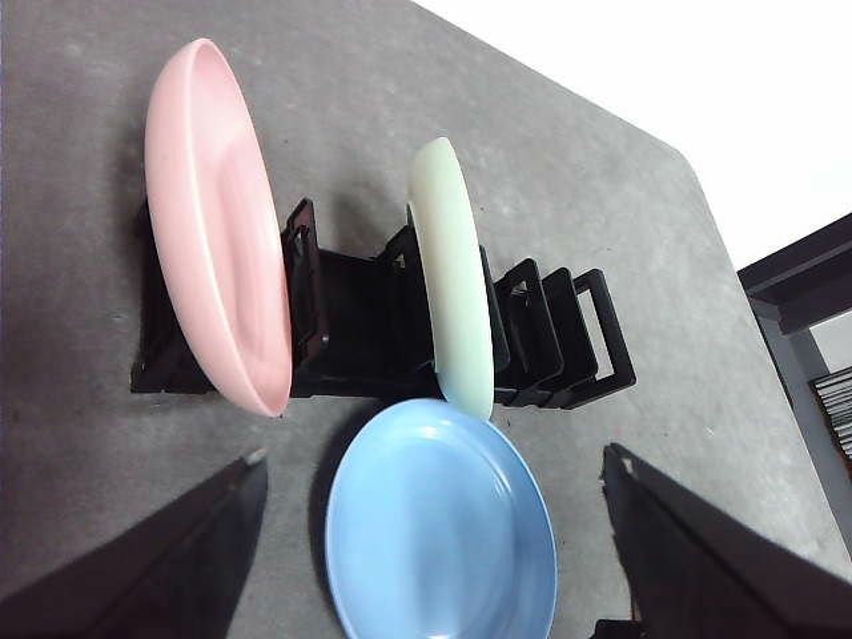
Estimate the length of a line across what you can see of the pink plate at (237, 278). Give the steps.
Real span ≈ 16.6 cm
Edge pixels: (180, 51), (252, 410)
Span in pixels = √((252 - 180)² + (410 - 51)²) = 366 px
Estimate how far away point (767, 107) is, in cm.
102.7
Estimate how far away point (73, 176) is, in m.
0.387
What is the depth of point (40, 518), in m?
0.300
